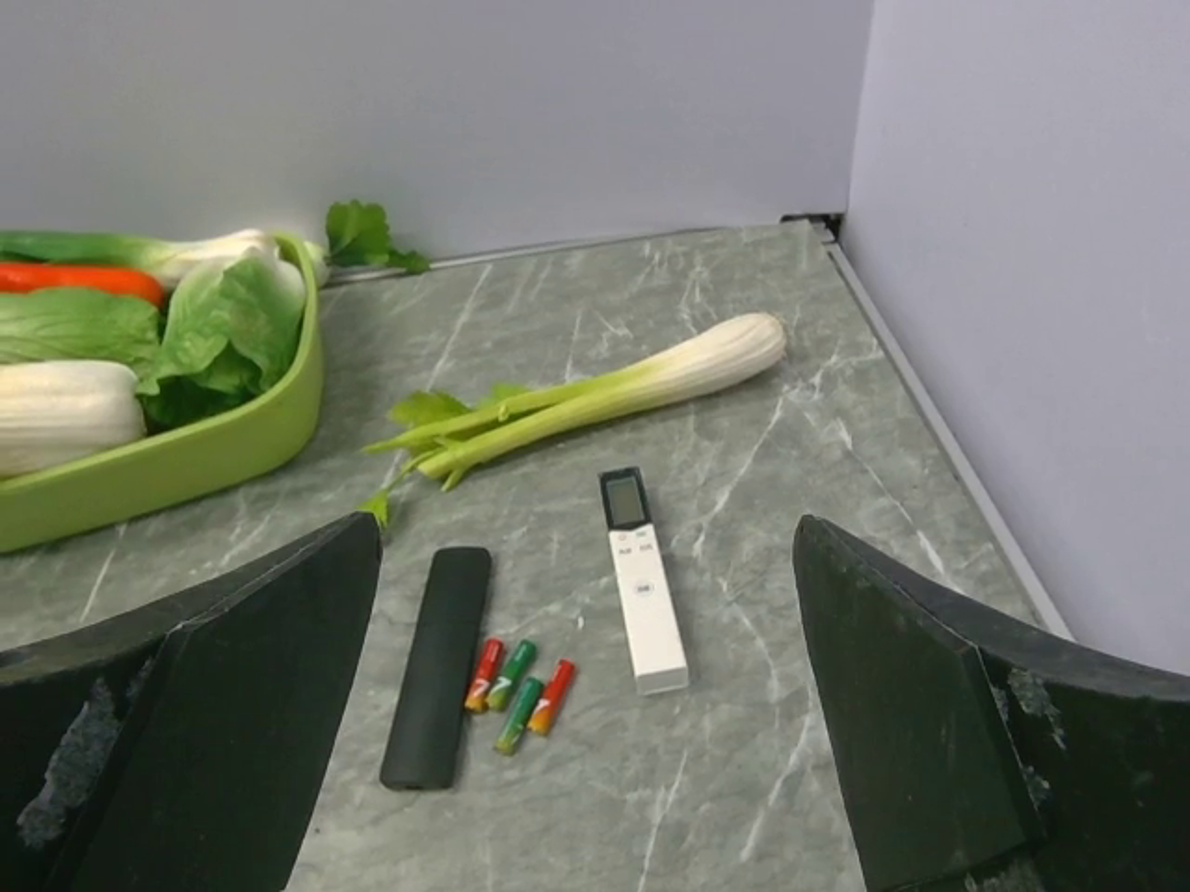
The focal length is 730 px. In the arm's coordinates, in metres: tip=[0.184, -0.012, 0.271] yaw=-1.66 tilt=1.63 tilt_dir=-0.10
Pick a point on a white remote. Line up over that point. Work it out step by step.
White remote: at (655, 640)
Going straight down, the gripper lands at: (671, 872)
Offset right in the picture ≈ -0.002 m
Offset up in the picture ≈ 0.110 m
Picture right, in the arm's axes = (cos(yaw), sin(yaw)) = (cos(-1.66), sin(-1.66)) = (-0.089, -0.996)
Picture up, in the arm's axes = (-sin(yaw), cos(yaw)) = (0.996, -0.089)
Move = offset right · picture right + offset up · picture up = -0.002 · (-0.089, -0.996) + 0.110 · (0.996, -0.089) = (0.110, -0.008) m
New position = tip + move = (0.184, -0.012) + (0.110, -0.008) = (0.294, -0.020) m
Distance to move = √(0.110² + (-0.008)²) = 0.110 m
Lined up before the move (within 0.02 m)? 0.110 ≥ 0.02, so no
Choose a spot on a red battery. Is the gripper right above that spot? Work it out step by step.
Red battery: at (543, 720)
Going straight down, the gripper lands at: (671, 872)
Offset right in the picture ≈ -0.065 m
Offset up in the picture ≈ 0.074 m
Picture right, in the arm's axes = (cos(yaw), sin(yaw)) = (cos(-1.66), sin(-1.66)) = (-0.089, -0.996)
Picture up, in the arm's axes = (-sin(yaw), cos(yaw)) = (0.996, -0.089)
Move = offset right · picture right + offset up · picture up = -0.065 · (-0.089, -0.996) + 0.074 · (0.996, -0.089) = (0.079, 0.058) m
New position = tip + move = (0.184, -0.012) + (0.079, 0.058) = (0.263, 0.046) m
Distance to move = √(0.079² + 0.058²) = 0.098 m
Lined up (within 0.02 m)? 0.098 ≥ 0.02, so no
